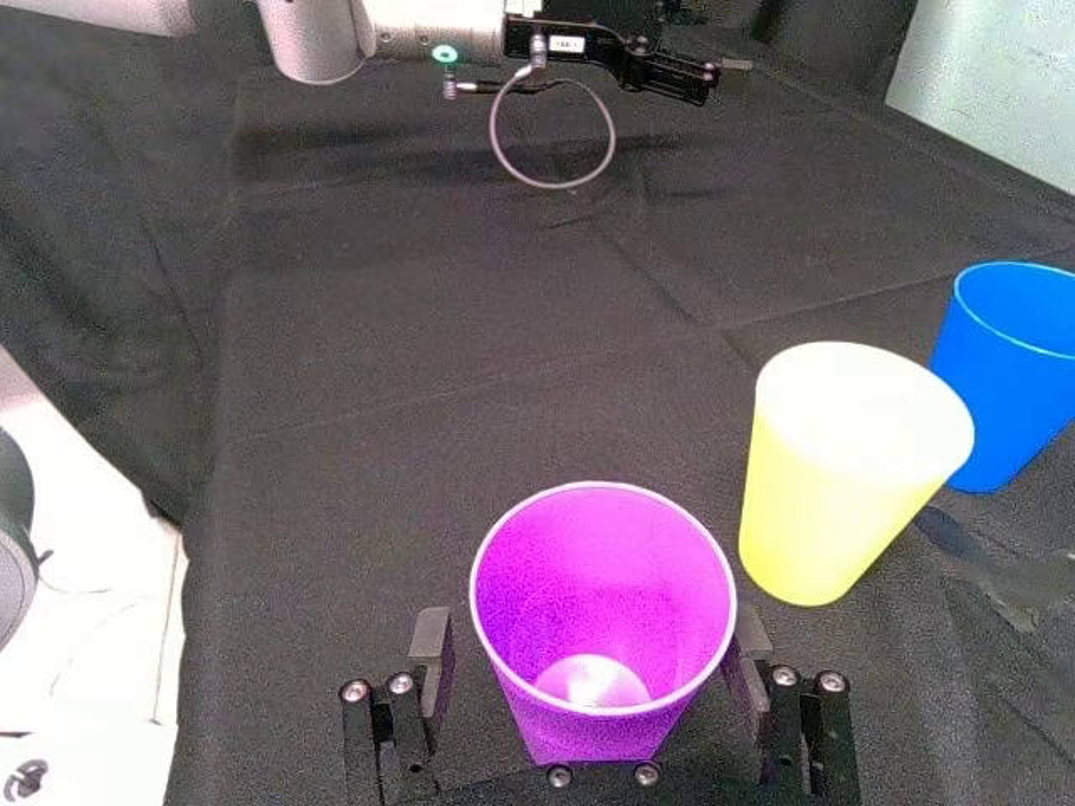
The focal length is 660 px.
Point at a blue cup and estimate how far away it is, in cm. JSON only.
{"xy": [1015, 370], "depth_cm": 23.3}
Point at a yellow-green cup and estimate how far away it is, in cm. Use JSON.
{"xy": [847, 487], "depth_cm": 18.6}
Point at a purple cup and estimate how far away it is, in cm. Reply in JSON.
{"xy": [603, 615], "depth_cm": 19.4}
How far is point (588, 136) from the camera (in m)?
0.572
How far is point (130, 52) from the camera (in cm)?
75.6
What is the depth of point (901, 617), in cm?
24.1
